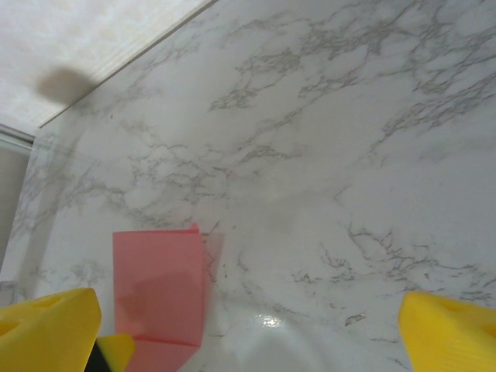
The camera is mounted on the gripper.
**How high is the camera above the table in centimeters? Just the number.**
22.2

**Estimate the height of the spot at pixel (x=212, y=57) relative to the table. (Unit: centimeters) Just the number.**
0.0

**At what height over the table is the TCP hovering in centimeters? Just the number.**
14.0

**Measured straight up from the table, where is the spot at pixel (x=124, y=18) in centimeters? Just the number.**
5.4

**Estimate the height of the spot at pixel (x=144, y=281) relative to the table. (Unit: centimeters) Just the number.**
3.1

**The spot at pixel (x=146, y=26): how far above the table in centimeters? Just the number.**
2.7

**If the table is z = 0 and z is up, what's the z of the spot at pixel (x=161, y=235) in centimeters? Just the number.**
3.4

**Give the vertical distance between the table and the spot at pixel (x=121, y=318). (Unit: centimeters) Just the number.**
3.2

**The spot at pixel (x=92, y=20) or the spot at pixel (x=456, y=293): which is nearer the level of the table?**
spot at pixel (x=456, y=293)

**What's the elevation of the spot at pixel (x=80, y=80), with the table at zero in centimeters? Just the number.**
2.5

